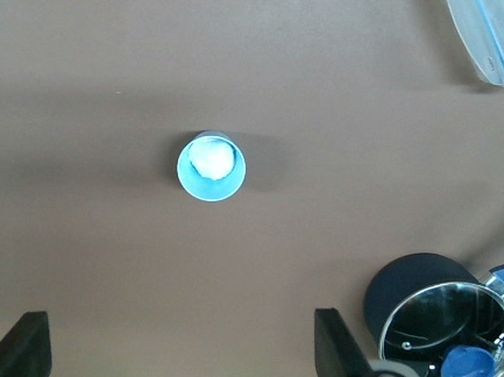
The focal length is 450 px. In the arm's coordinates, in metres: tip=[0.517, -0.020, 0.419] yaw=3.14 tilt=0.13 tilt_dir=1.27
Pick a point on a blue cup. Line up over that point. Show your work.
Blue cup: at (208, 190)
Where the gripper would land: (213, 120)
Offset right in the image ≈ -0.006 m
Offset up in the image ≈ -0.076 m
Image right, in the arm's axes = (cos(yaw), sin(yaw)) = (cos(3.14), sin(3.14)) = (-1.000, 0.002)
Image up, in the arm's axes = (-sin(yaw), cos(yaw)) = (-0.002, -1.000)
Move = offset right × image right + offset up × image up = -0.006 × (-1.000, 0.002) + (-0.076) × (-0.002, -1.000) = (0.006, 0.076) m
New position = tip + move = (0.517, -0.020) + (0.006, 0.076) = (0.523, 0.056) m
Length of the move = √(0.006² + 0.076²) = 0.076 m
Lined up to begin with (within 0.02 m)? 0.076 ≥ 0.02, so no
